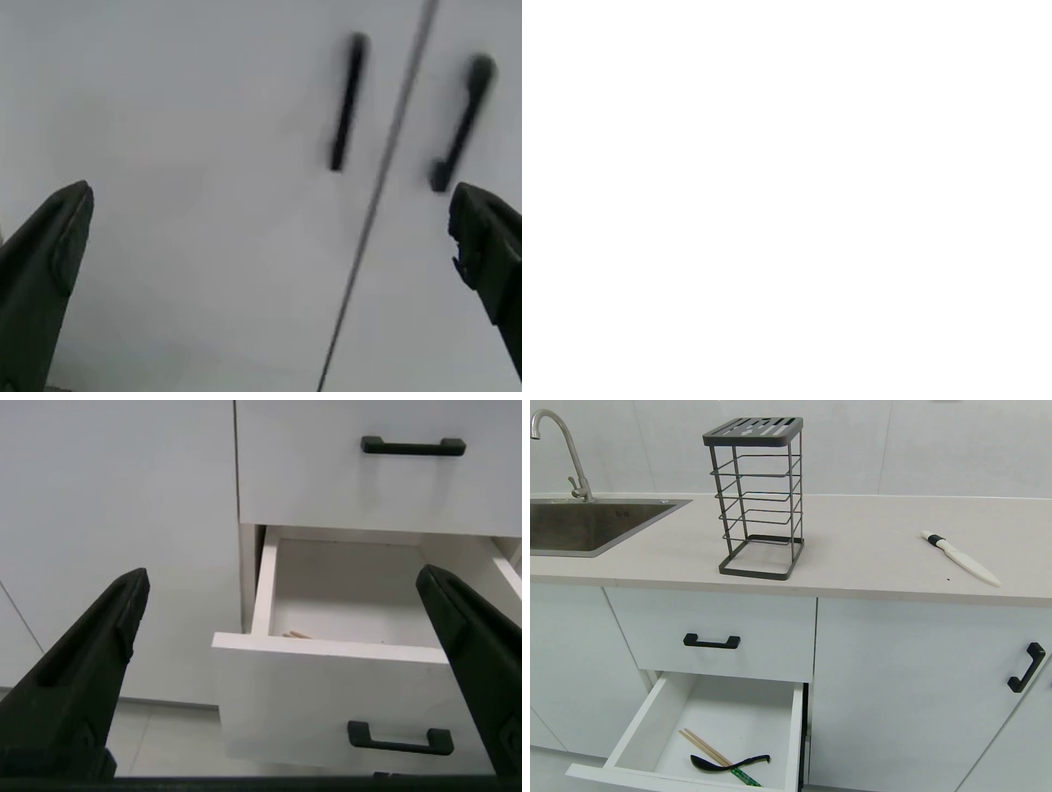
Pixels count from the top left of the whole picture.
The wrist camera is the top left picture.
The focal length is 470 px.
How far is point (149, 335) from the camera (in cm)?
61.3
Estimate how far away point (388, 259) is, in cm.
46.8
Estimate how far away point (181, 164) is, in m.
0.437
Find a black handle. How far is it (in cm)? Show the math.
Position in the image: (349, 101)
Edges: (337, 169), (360, 33)
Apparent size = sqrt((360 - 337)**2 + (169 - 33)**2) = 138 px
Real size ~ 10.9 cm
Distance from the camera = focal length * real size / apparent size = 470 * 10.9 / 138 = 37.1 cm
